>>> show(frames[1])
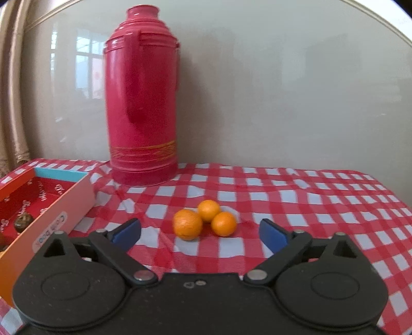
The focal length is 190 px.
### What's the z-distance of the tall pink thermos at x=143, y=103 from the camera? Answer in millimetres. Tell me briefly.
Close to 289 mm.

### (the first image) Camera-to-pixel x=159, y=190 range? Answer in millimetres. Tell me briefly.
I'd say 340 mm.

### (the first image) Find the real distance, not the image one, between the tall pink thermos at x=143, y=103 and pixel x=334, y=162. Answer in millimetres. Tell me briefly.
It comes to 495 mm.

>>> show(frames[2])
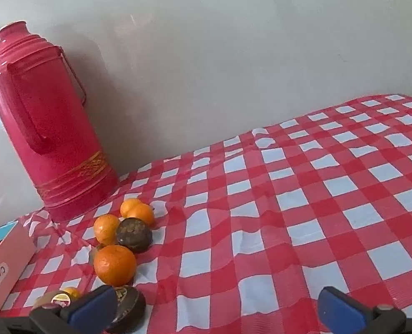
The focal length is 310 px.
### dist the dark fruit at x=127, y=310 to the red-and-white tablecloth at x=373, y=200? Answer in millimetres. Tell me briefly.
approx 239 mm

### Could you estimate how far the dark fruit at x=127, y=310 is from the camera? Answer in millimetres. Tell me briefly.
It's 215 mm away.

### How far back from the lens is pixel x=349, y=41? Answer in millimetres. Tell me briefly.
I'd estimate 509 mm.

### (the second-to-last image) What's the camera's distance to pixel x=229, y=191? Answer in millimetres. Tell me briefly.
Pixel x=229, y=191 sits about 342 mm away.

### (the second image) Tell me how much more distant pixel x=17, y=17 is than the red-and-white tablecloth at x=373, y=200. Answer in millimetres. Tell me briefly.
Depth difference is 239 mm.

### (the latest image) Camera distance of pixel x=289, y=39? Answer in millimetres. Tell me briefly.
Depth: 517 mm.

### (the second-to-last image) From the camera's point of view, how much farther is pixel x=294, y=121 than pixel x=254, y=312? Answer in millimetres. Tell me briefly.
by 374 mm

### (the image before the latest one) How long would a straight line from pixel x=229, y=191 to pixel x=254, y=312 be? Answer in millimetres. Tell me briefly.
About 304 mm, straight-line.

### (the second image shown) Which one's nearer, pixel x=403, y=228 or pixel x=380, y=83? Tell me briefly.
Pixel x=403, y=228 is in front.

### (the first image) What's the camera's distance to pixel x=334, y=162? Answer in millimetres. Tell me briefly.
It's 439 mm away.

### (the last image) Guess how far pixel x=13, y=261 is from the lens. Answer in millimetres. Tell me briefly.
Its depth is about 364 mm.

